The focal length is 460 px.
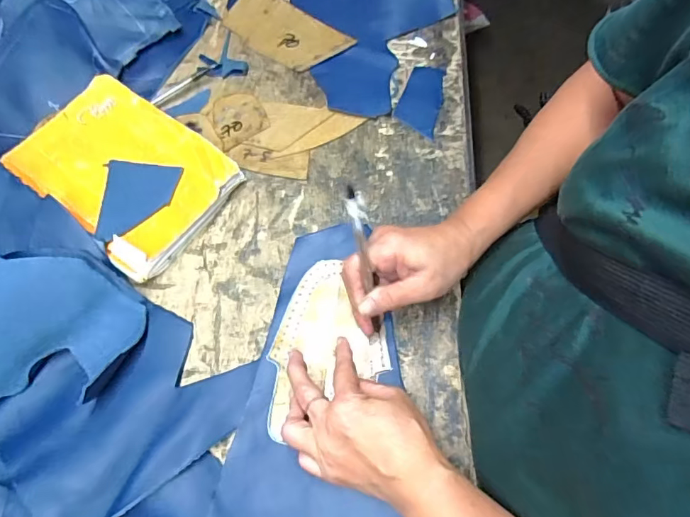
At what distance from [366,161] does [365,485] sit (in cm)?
30.5

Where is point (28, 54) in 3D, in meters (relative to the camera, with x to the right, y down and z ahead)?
(-0.332, -0.216, 0.503)

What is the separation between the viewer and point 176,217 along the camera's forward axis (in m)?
0.44

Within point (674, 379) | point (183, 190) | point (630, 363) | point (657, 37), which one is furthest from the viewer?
point (183, 190)

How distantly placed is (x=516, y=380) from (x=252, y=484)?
21.3 cm

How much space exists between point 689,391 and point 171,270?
400mm

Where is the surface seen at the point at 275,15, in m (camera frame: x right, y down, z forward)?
(-0.083, -0.292, 0.561)

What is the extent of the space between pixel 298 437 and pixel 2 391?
234 mm

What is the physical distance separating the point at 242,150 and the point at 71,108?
0.18 m

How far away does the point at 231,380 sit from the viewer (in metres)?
0.39

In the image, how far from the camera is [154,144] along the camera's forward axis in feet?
1.55

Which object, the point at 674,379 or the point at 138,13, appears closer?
the point at 674,379

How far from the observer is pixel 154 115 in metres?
0.48

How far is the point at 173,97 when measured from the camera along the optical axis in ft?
1.71

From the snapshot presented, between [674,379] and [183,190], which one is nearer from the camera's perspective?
[674,379]

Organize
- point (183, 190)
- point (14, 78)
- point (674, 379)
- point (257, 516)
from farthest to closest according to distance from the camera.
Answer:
point (14, 78)
point (183, 190)
point (257, 516)
point (674, 379)

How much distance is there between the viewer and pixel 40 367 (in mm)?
389

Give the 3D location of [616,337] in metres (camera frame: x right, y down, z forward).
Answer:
(0.141, 0.041, 0.235)

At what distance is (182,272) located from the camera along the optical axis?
0.44 metres

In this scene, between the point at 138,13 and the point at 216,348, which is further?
the point at 138,13

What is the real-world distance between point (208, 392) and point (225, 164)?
21.0 cm

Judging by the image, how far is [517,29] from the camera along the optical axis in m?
1.69

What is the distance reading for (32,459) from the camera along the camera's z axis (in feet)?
1.14
